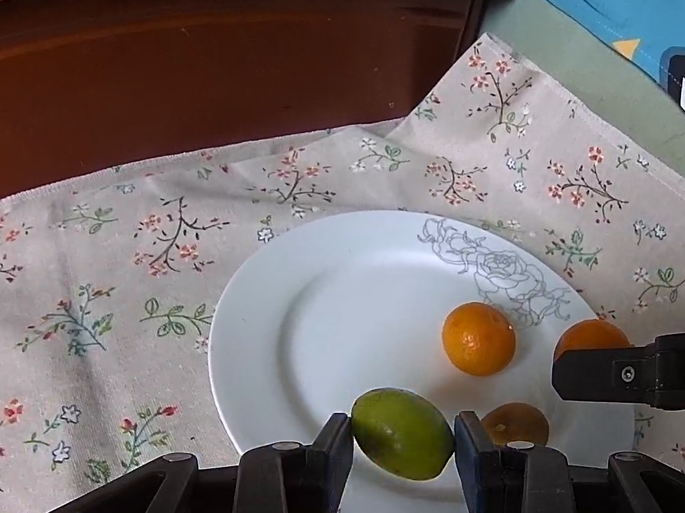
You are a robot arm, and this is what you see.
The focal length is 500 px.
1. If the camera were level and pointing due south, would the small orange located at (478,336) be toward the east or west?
West
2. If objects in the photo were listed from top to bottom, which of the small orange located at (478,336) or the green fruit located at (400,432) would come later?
The green fruit
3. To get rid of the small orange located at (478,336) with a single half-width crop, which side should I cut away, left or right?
Right
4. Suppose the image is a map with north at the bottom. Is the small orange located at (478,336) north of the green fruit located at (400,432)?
No
